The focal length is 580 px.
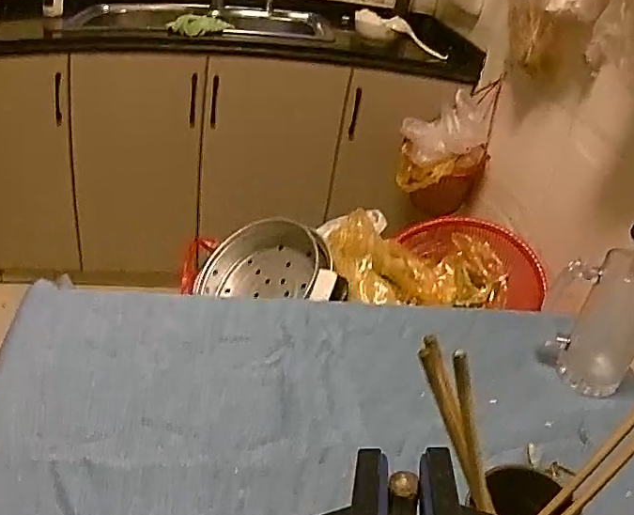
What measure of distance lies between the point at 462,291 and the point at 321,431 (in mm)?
622

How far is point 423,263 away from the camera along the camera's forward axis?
41.72 inches

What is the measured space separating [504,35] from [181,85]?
0.82 m

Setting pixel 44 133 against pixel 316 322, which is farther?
pixel 44 133

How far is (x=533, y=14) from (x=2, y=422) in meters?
1.12

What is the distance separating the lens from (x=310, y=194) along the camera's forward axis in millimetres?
1627

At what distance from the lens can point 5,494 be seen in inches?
14.99

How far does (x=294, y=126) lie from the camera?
1505 millimetres

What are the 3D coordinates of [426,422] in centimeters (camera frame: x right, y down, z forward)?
(10.0, 15.2, 51.1)

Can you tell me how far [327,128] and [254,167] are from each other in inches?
8.92

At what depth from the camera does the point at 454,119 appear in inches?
49.88

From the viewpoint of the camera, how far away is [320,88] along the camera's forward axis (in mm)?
1450

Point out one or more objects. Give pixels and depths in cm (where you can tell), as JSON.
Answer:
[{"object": "black utensil holder", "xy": [522, 511], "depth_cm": 36.3}, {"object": "glass mug", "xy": [611, 335]}, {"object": "blue cloth", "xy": [170, 425], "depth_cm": 47.1}]

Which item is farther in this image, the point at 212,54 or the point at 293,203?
the point at 293,203

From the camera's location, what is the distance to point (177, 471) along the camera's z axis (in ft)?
1.42

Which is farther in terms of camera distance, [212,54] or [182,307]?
[212,54]

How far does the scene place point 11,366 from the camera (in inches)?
19.44

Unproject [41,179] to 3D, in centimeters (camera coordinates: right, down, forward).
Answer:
(-79.1, -23.7, 151.2)
